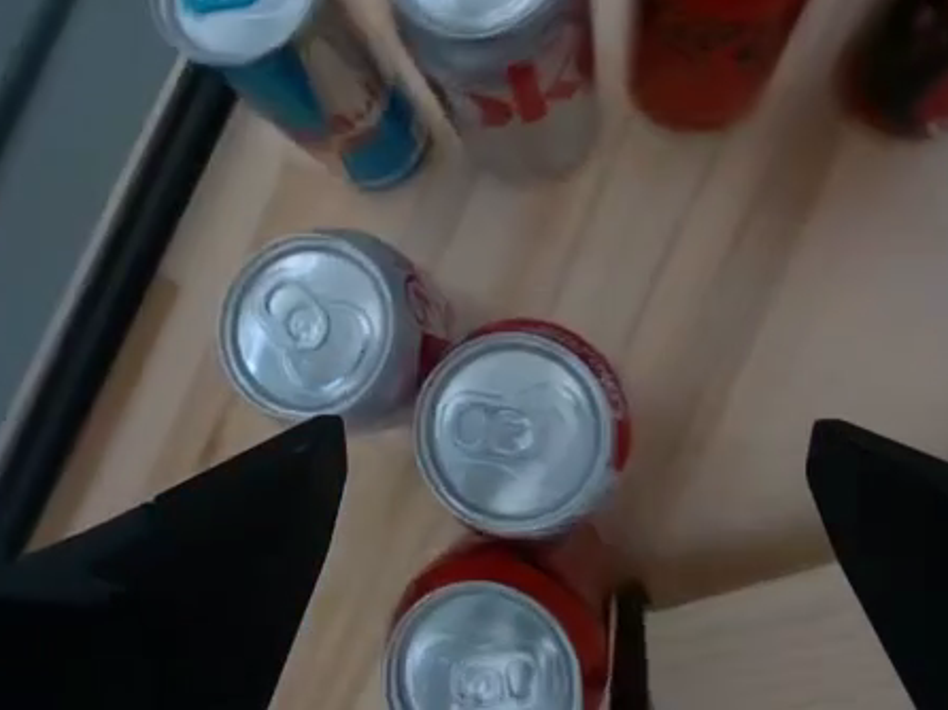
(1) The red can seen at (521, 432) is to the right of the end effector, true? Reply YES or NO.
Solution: NO
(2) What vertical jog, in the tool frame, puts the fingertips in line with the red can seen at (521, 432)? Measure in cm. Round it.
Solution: down 3
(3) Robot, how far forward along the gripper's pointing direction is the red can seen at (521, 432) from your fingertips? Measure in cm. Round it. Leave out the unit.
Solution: 6
